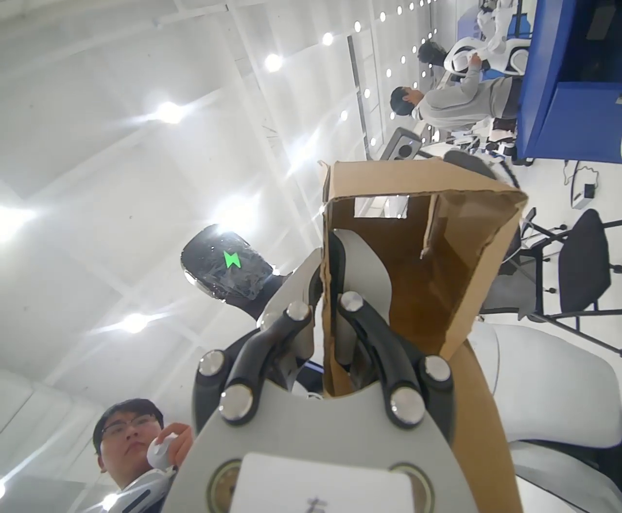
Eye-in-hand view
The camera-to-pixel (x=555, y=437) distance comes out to 29.9 cm.
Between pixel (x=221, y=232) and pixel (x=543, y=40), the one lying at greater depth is pixel (x=543, y=40).
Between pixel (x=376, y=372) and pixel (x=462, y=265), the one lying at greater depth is pixel (x=462, y=265).
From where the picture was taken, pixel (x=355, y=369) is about 8.4 cm away.
